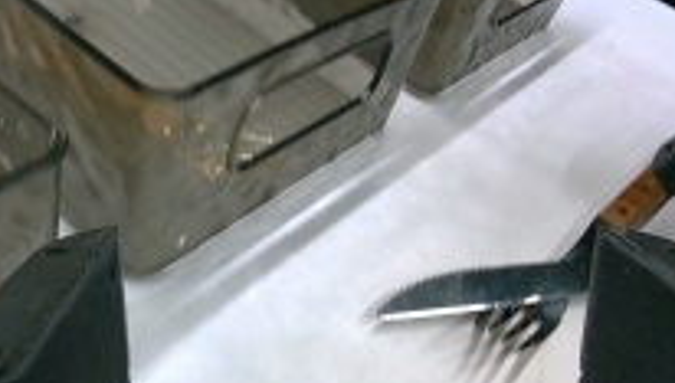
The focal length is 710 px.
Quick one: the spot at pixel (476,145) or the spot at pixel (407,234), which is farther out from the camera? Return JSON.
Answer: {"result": "spot at pixel (476,145)"}
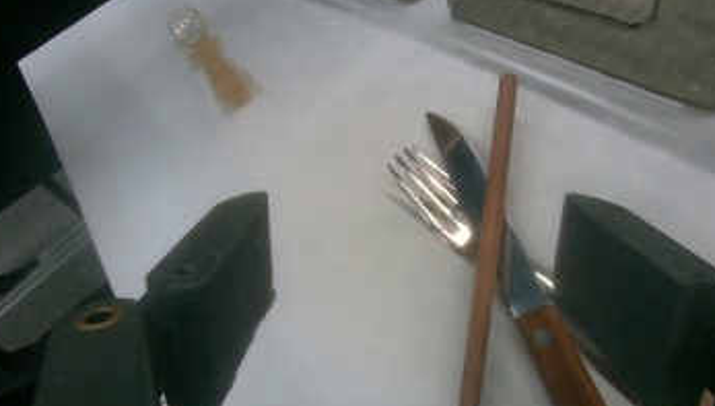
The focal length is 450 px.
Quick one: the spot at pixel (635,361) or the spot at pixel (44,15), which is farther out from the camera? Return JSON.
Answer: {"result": "spot at pixel (44,15)"}
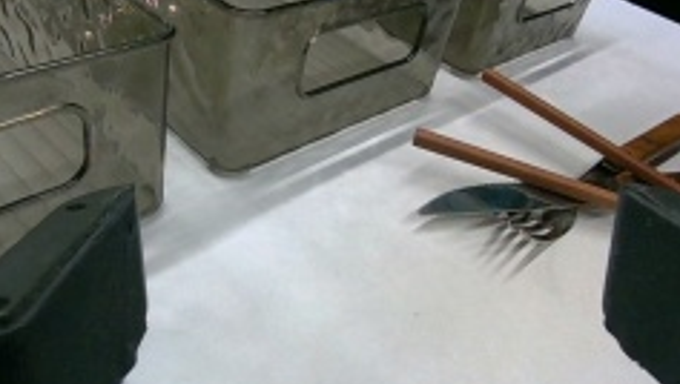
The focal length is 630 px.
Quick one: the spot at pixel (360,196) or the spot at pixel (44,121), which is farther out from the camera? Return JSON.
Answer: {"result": "spot at pixel (360,196)"}
